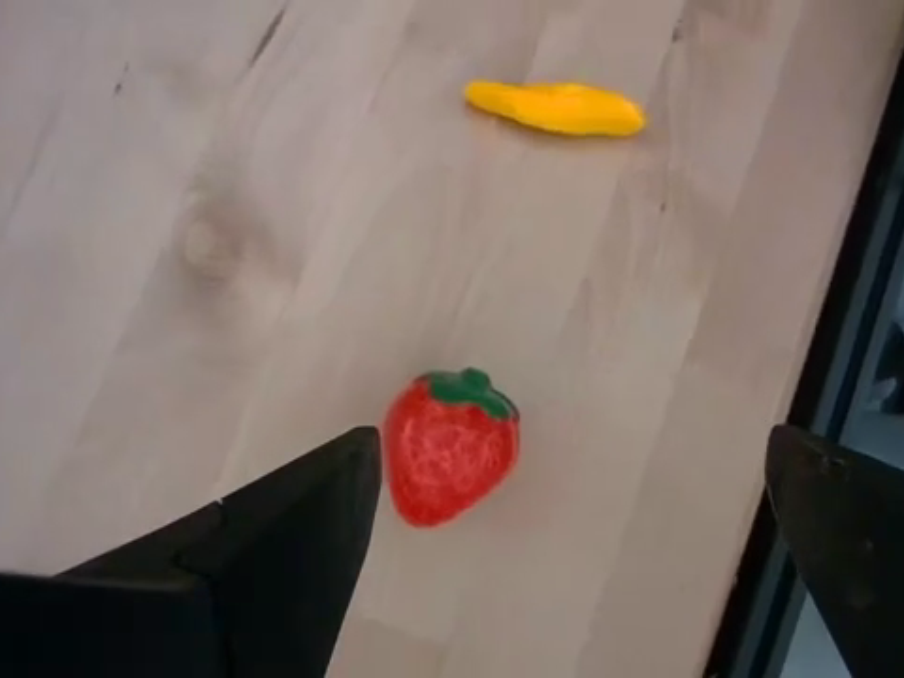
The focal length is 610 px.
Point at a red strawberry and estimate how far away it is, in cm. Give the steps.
Pixel: (449, 447)
Opposite edges: (445, 372), (460, 512)
Apparent size = sqrt((460 - 445)^2 + (512 - 372)^2) = 141 px
Actual size ≈ 4.2 cm
Depth = focal length * actual size / apparent size = 610 * 4.2 / 141 = 18.2 cm
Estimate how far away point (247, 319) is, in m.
0.20
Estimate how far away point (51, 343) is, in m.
0.19
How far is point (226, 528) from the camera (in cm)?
6.5
